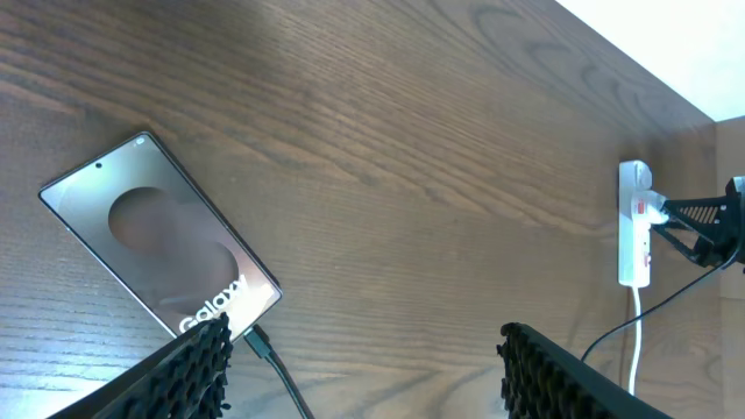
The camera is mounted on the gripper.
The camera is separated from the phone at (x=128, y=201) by 26.2 cm.
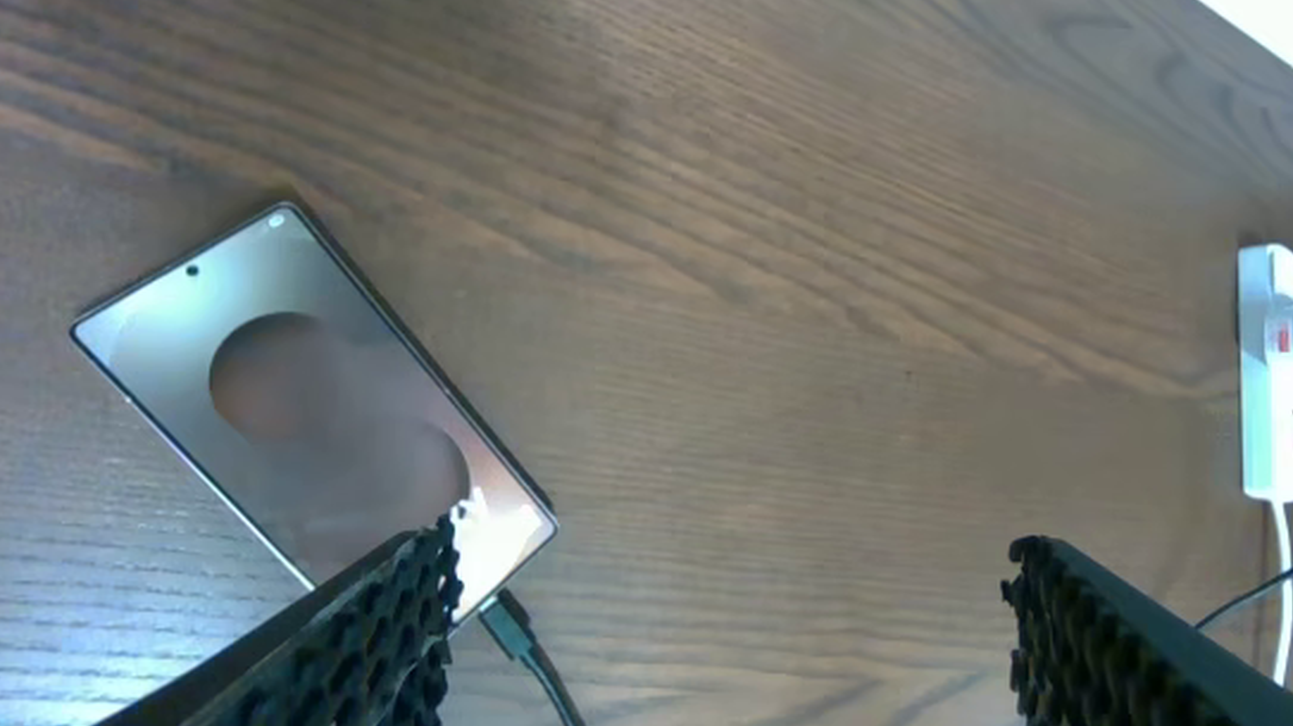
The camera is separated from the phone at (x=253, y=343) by 26.8 cm.
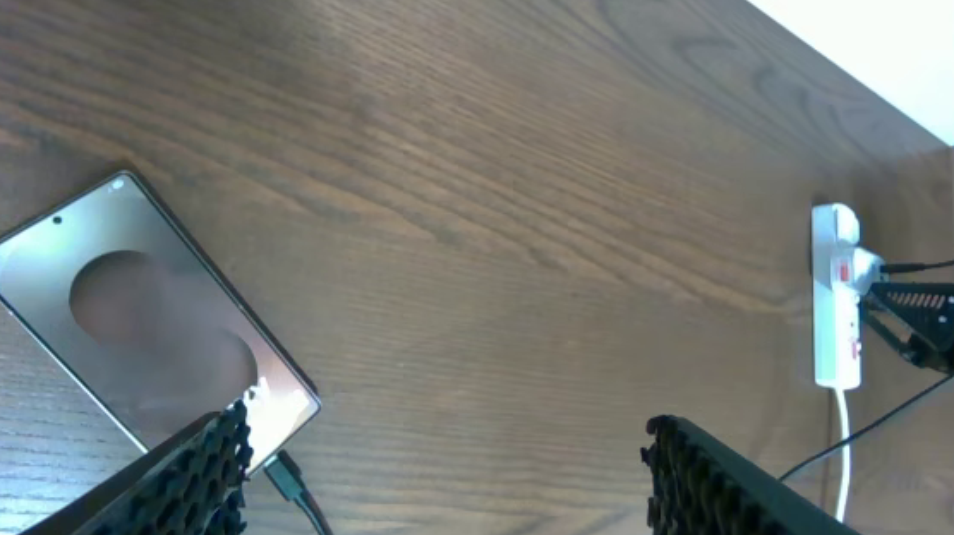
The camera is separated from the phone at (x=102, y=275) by 26.8 cm.
